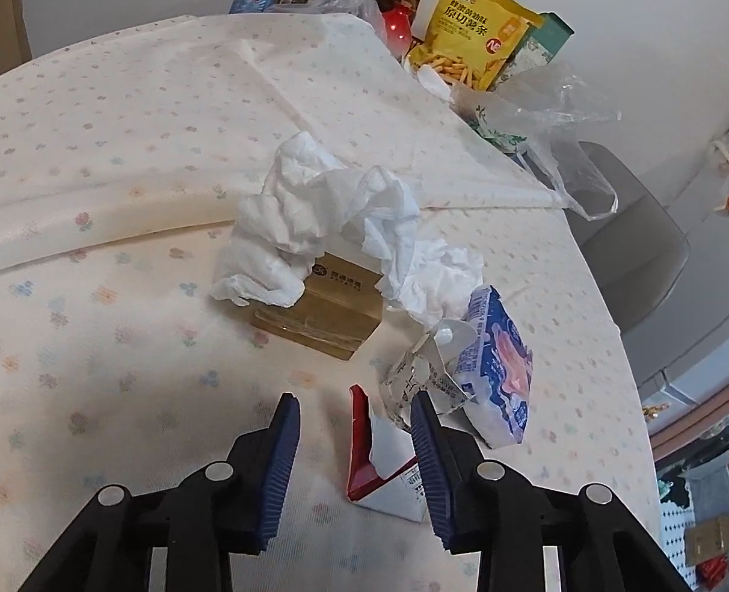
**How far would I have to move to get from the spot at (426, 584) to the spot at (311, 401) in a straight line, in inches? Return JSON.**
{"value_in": 3.5}

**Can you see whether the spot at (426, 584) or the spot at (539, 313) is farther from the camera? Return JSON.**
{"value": "spot at (539, 313)"}

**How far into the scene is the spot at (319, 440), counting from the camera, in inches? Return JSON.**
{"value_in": 5.1}

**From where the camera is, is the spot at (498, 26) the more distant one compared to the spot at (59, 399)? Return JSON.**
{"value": true}

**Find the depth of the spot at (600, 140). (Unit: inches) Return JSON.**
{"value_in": 35.4}

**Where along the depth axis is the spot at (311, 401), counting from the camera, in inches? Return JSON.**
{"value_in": 5.5}

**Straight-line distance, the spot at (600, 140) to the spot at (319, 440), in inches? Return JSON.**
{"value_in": 47.3}

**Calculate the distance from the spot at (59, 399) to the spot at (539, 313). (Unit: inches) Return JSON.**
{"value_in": 12.1}

